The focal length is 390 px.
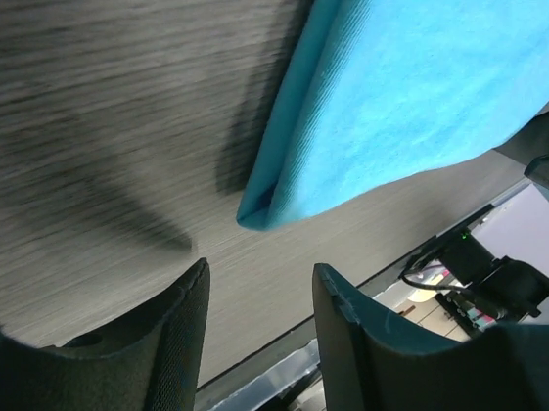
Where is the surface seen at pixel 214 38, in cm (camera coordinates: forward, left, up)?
(8.6, 1.3, 3.7)

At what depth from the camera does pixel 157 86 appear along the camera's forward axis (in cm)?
8.6

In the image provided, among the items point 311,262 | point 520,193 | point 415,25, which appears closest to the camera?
point 415,25

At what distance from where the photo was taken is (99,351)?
60 mm

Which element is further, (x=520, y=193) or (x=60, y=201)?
(x=520, y=193)

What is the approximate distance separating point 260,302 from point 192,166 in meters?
0.167

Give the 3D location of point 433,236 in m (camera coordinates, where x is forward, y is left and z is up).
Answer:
(0.510, -0.211, -0.041)

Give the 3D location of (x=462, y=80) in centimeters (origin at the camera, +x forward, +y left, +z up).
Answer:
(15.1, -7.3, 4.9)

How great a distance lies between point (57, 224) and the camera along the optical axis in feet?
0.320

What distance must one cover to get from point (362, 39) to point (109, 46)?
0.060m

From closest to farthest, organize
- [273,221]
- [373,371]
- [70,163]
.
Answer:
1. [373,371]
2. [70,163]
3. [273,221]

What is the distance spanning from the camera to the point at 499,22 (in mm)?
135

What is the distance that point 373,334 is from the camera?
0.074 meters

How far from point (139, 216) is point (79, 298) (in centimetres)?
4.0

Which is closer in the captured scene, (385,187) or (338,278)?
(338,278)

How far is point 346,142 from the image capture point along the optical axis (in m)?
0.131

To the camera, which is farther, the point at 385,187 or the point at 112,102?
the point at 385,187

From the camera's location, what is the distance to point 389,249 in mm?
394

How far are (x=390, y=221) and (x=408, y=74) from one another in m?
0.197

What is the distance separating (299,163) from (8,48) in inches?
3.16

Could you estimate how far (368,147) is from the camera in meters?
0.145

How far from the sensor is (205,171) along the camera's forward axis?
11.8cm

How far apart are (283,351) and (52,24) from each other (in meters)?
0.443
